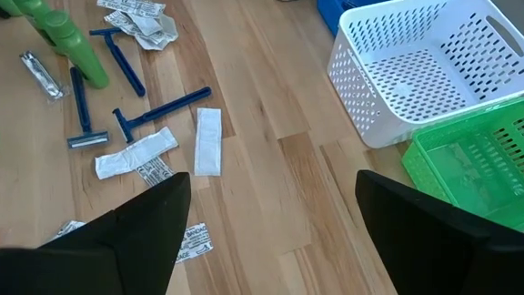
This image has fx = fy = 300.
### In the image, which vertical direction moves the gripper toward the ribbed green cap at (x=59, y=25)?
up

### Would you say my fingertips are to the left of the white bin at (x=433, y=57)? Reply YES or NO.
YES

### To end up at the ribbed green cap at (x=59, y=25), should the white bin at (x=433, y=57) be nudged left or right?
left

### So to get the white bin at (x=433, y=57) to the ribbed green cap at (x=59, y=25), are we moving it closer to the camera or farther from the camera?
closer

